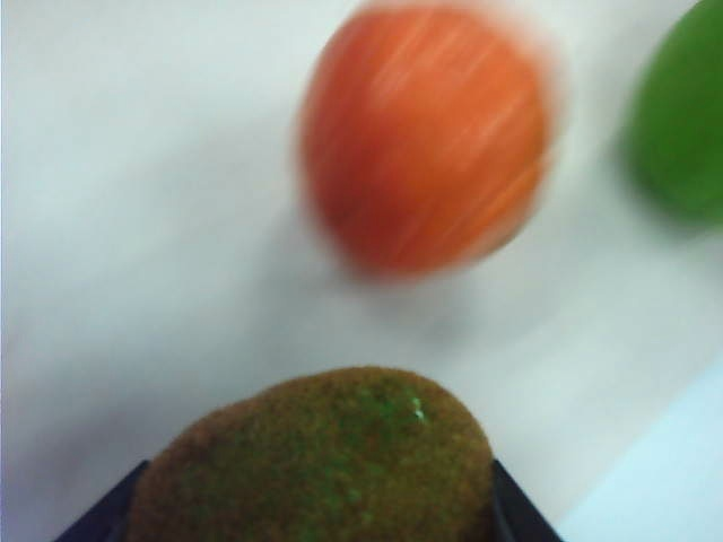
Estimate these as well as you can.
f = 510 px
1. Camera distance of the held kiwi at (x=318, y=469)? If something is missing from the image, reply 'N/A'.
8.4 cm
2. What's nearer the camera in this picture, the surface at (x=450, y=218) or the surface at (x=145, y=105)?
The surface at (x=450, y=218)
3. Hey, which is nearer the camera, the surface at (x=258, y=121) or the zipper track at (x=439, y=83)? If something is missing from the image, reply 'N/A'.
N/A
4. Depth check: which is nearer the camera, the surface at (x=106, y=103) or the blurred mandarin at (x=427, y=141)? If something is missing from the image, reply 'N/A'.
The blurred mandarin at (x=427, y=141)
